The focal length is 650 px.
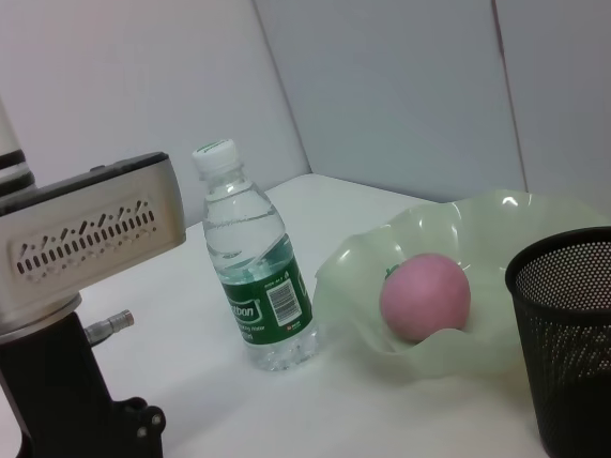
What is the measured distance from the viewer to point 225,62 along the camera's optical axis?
866mm

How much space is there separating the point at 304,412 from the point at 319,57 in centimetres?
48.1

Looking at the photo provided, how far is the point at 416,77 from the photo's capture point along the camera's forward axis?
65.4cm

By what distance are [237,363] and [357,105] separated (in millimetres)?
368

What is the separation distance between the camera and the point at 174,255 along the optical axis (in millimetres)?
797

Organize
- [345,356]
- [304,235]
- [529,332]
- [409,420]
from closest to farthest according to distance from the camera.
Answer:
[529,332] < [409,420] < [345,356] < [304,235]

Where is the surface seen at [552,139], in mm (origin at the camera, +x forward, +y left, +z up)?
(541, -207, 75)

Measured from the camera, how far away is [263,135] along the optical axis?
91.3 cm

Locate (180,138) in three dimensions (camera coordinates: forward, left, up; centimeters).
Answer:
(86.4, 16.5, 11.9)

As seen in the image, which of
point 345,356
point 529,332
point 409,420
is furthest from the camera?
point 345,356

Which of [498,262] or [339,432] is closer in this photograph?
[339,432]

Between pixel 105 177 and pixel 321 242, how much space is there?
430 millimetres

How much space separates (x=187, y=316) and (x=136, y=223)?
0.351 m

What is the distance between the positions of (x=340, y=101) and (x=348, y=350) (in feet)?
1.271

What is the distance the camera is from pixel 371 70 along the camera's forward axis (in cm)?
71.3

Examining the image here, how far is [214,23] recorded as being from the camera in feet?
2.789

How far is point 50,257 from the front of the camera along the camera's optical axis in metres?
0.279

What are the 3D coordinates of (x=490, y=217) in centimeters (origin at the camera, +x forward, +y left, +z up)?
(53.4, -15.4, 0.9)

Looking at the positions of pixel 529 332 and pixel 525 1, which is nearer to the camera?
pixel 529 332

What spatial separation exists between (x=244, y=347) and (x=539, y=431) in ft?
0.863

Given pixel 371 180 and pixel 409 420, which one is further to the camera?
pixel 371 180

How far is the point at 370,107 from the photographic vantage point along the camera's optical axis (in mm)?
744

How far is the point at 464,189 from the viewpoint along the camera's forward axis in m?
0.668
